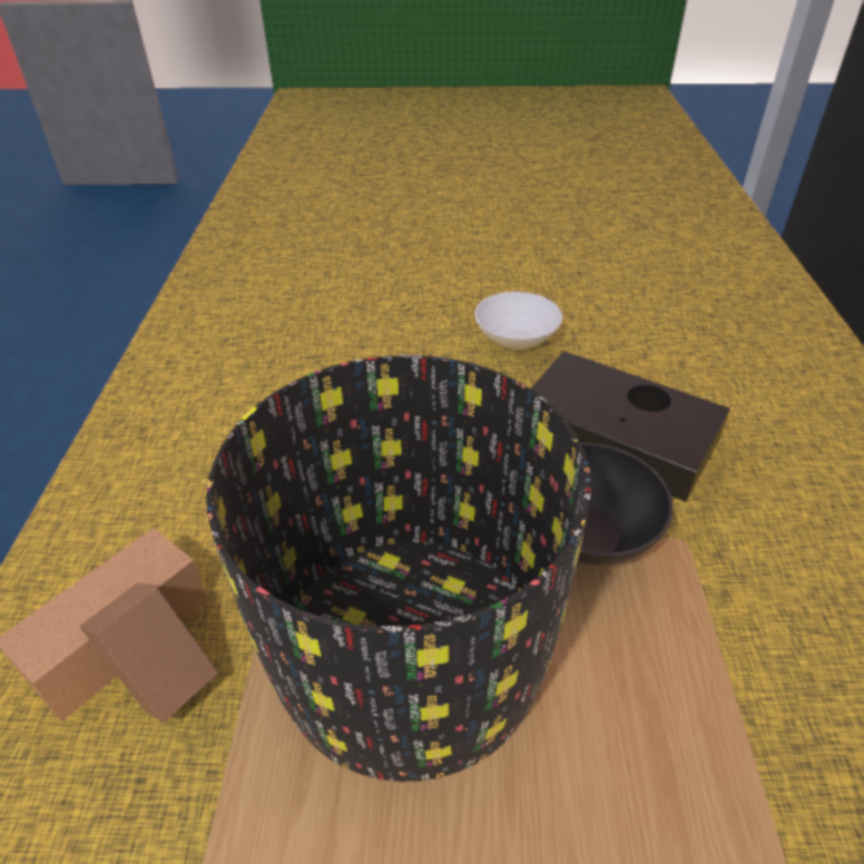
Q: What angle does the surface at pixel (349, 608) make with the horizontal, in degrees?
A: 0
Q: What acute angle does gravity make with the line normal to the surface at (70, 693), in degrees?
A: 90
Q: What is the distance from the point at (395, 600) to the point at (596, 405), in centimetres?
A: 27.5
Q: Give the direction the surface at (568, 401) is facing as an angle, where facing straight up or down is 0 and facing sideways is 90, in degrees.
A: 0
